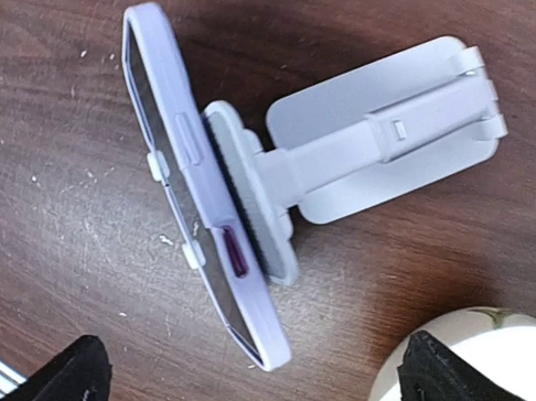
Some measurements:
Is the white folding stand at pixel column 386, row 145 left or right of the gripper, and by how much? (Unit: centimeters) right by 5.2
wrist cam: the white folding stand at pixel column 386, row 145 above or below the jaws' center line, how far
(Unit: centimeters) up by 3.6
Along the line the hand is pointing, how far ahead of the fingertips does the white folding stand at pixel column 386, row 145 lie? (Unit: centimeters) 6.8
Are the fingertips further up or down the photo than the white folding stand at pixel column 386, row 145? down
